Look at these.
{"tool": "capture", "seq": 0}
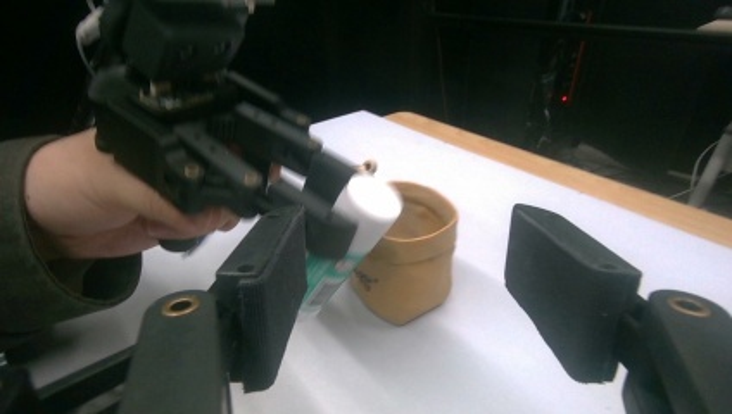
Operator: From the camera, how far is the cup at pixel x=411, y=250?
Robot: ~23.1 centimeters
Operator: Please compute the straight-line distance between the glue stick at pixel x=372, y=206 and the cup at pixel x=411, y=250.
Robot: ~7.9 centimeters
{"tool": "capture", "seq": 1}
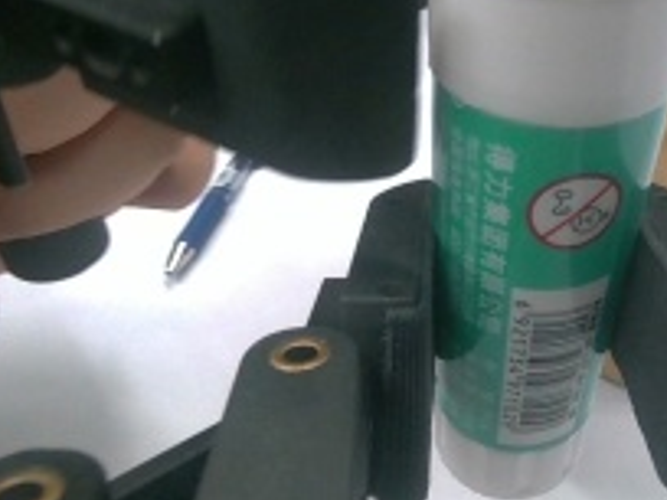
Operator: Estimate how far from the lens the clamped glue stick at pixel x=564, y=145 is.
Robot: ~6.6 centimeters
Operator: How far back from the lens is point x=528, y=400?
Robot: ~9.2 centimeters
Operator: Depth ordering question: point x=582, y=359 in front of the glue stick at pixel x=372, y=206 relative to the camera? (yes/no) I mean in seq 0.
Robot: yes
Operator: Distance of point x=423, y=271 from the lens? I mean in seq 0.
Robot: ~24.4 centimeters
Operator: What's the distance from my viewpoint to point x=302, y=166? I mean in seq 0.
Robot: ~19.4 centimeters
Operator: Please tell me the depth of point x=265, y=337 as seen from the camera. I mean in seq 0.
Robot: ~6.7 centimeters
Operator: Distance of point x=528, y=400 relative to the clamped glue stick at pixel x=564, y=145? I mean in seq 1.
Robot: ~3.9 centimeters
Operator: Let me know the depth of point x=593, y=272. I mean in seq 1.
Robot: ~7.9 centimeters
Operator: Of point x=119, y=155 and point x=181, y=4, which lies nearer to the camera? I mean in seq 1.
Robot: point x=181, y=4
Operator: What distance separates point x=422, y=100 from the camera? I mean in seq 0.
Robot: ~155.4 centimeters
